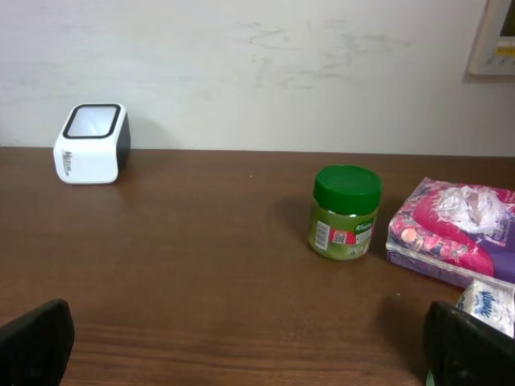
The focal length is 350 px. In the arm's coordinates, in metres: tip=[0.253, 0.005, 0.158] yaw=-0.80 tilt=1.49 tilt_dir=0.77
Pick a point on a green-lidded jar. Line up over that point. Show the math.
Green-lidded jar: pixel (348, 187)
Where the gripper would land: below the image
Offset right in the image ≈ 0.098 m
Offset up in the image ≈ 0.229 m
Image right, in the arm's axes = (cos(yaw), sin(yaw)) = (cos(-0.80), sin(-0.80)) = (0.697, -0.717)
Image up, in the arm's axes = (-sin(yaw), cos(yaw)) = (0.717, 0.697)
Move = offset right · image right + offset up · image up = 0.098 · (0.697, -0.717) + 0.229 · (0.717, 0.697) = (0.232, 0.089) m
New position = tip + move = (0.253, 0.005) + (0.232, 0.089) = (0.485, 0.094) m
Length of the move = √(0.232² + 0.089²) = 0.248 m
Already lined up (within 0.02 m)? 0.248 ≥ 0.02, so no
